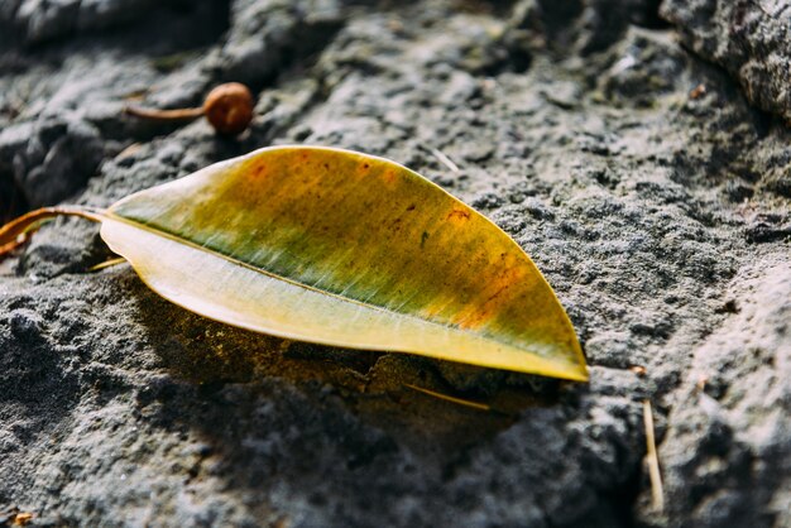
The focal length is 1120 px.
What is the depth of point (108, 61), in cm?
25.8
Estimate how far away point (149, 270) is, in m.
0.181
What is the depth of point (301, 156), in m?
0.184
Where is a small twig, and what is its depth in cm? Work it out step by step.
Position in the image: (652, 460)
Edges: (645, 399), (660, 512)
Apparent size = √((660 - 645)² + (512 - 399)²) = 114 px
Real size ≈ 1.6 cm
Distance = focal length × real size / apparent size = 1120 × 1.6 / 114 = 15.7 cm
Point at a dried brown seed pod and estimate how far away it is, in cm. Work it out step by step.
Position in the image: (214, 108)
Edges: (126, 113), (252, 106)
Apparent size = √((252 - 126)² + (113 - 106)²) = 126 px
Real size ≈ 2.5 cm
Distance = focal length × real size / apparent size = 1120 × 2.5 / 126 = 22.2 cm
